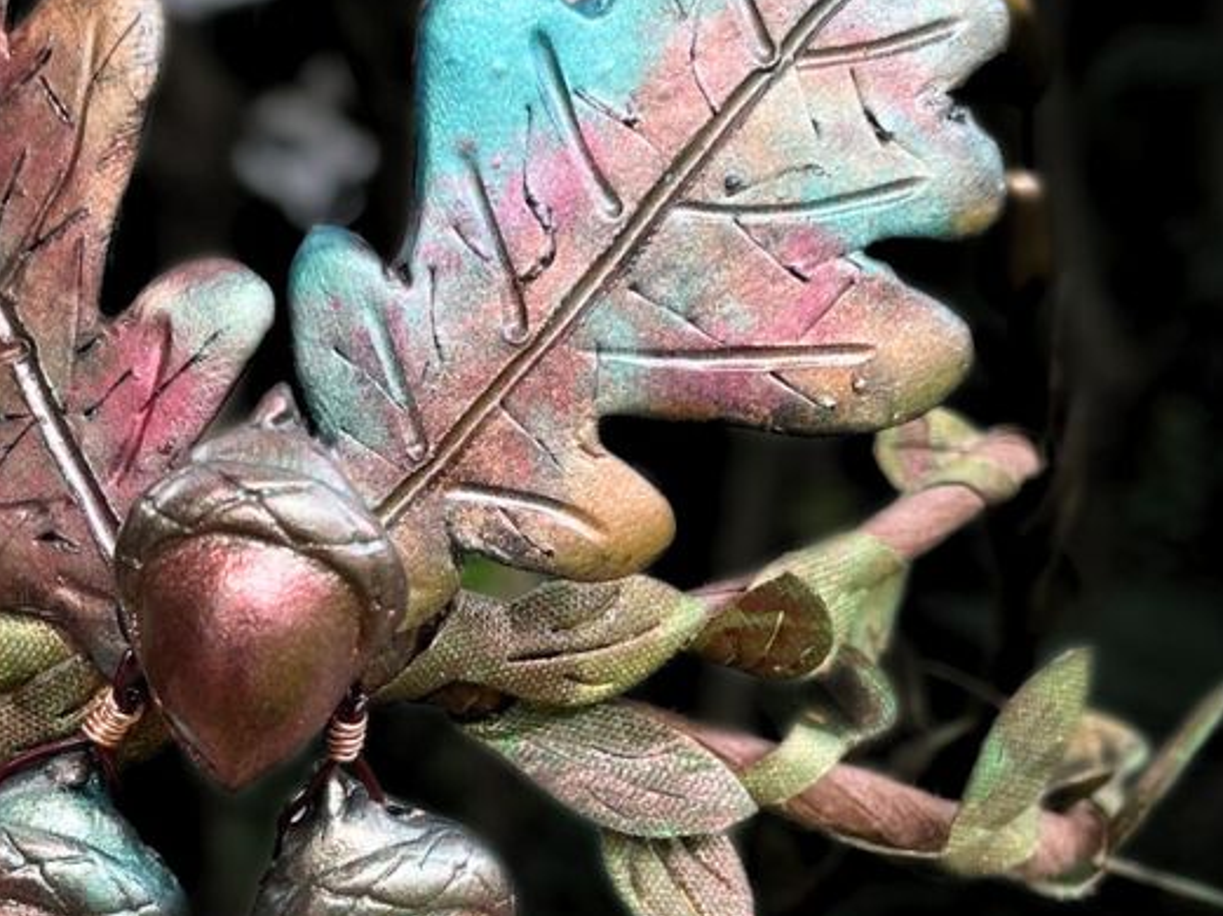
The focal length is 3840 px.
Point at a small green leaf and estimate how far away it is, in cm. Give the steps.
Location: (555, 642)
Edges: (386, 684), (707, 616)
Size in pixels = sqrt((707 - 386)**2 + (684 - 616)**2) = 328 px
Actual size ~ 2.7 cm
Depth = focal length * actual size / size in pixels = 3840 * 2.7 / 328 = 31.6 cm
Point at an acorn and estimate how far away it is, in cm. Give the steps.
Location: (257, 597)
Edges: (238, 785), (271, 414)
Size in pixels = sqrt((271 - 238)**2 + (785 - 414)**2) = 372 px
Actual size ~ 2.8 cm
Depth = focal length * actual size / size in pixels = 3840 * 2.8 / 372 = 28.9 cm
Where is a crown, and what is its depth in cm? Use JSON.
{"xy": [217, 510], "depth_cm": 29.2}
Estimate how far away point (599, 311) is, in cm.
31.1
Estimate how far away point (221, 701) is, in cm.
29.4
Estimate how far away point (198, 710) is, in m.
0.295
